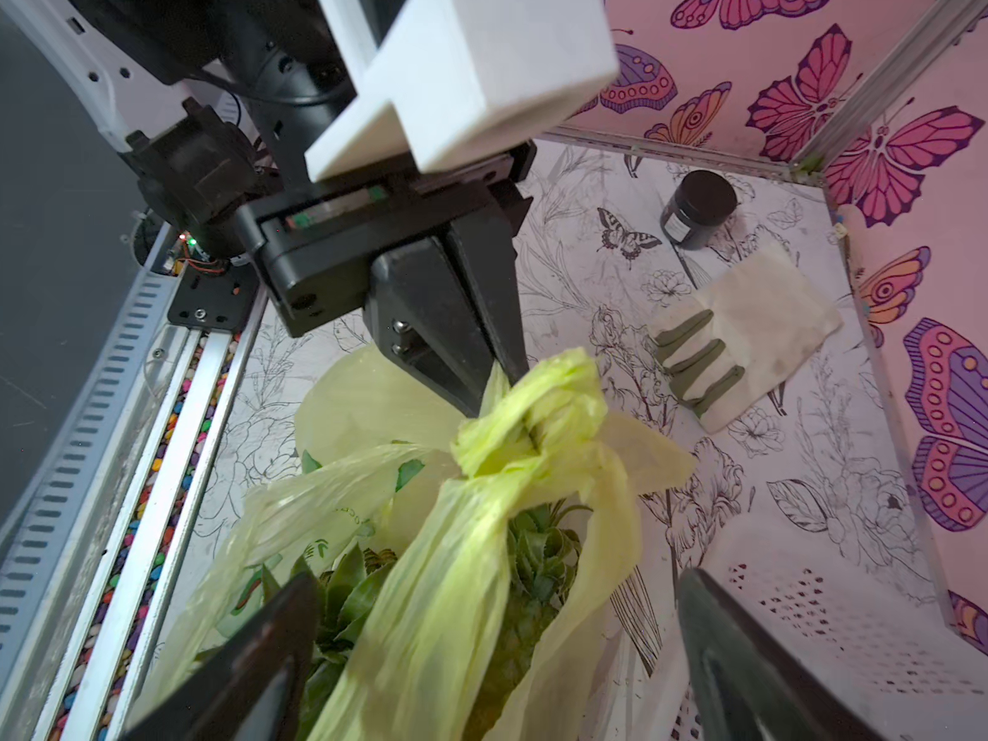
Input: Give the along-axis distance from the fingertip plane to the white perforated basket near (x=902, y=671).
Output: The white perforated basket: 14.0cm.
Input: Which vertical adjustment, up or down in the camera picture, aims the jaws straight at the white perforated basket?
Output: Down, in the camera frame.
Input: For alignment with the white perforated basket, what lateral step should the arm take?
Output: Close to 32.2cm right.
